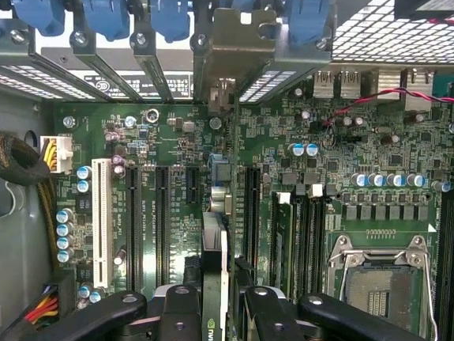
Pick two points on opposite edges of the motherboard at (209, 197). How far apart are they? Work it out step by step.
Physical span ≈ 27.3 cm
Endpoints: (58, 184), (439, 218)
Span in the image = √((439 − 58)² + (218 − 184)²) = 383 px
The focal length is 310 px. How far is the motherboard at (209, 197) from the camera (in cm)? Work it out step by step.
Depth = focal length × physical span ÷ span in the image = 310 × 27.3 ÷ 383 = 22.1 cm
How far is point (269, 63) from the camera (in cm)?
11.0
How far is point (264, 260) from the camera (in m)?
0.221
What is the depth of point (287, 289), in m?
0.220
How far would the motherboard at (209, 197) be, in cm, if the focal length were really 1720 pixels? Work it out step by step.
Depth = focal length × physical span ÷ span in the image = 1720 × 27.3 ÷ 383 = 122.6 cm
